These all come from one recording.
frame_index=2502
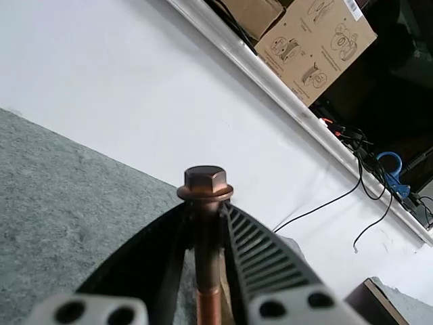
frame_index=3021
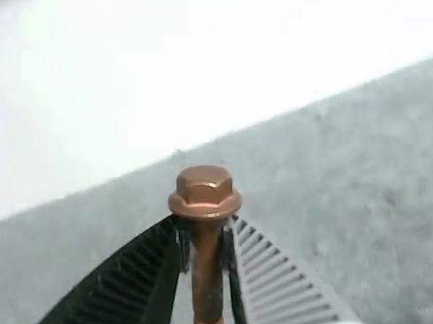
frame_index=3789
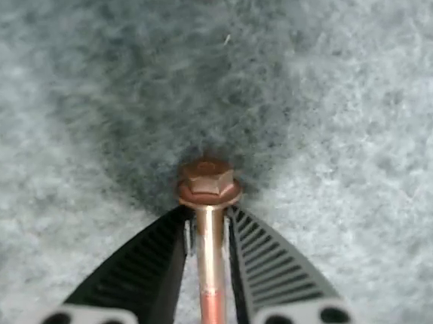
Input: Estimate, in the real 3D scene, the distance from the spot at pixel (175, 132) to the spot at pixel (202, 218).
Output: 1.2 inches
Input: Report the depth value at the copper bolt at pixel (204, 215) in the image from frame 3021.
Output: 4.3 inches
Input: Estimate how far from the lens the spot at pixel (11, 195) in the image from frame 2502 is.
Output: 11.7 inches
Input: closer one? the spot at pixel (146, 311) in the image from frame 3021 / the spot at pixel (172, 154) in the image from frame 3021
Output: the spot at pixel (146, 311) in the image from frame 3021
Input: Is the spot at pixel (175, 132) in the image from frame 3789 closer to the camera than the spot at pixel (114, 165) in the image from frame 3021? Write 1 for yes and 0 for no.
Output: 1
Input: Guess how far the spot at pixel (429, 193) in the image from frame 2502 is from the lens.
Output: 41.3 inches
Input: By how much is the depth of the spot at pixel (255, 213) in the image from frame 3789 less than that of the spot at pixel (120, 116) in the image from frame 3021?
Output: 13.5 inches
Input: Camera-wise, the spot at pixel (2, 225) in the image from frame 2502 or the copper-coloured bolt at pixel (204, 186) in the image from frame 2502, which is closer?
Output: the copper-coloured bolt at pixel (204, 186) in the image from frame 2502
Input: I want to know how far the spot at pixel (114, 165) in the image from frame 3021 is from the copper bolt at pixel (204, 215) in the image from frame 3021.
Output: 16.0 inches
